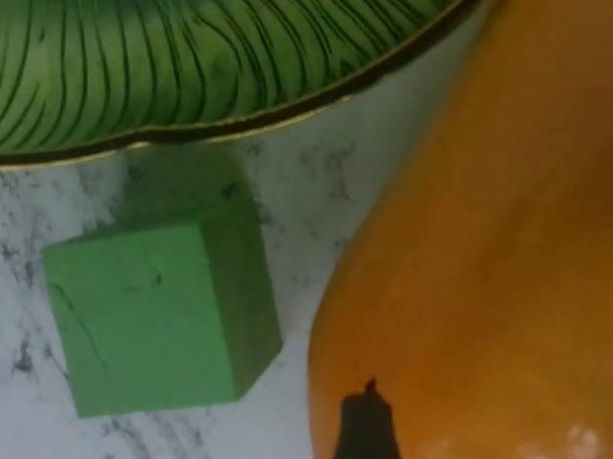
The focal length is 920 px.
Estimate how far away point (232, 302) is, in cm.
17.6
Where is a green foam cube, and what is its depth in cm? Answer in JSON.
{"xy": [160, 286], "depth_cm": 17.2}
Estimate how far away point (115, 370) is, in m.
0.18
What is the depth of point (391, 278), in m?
0.14
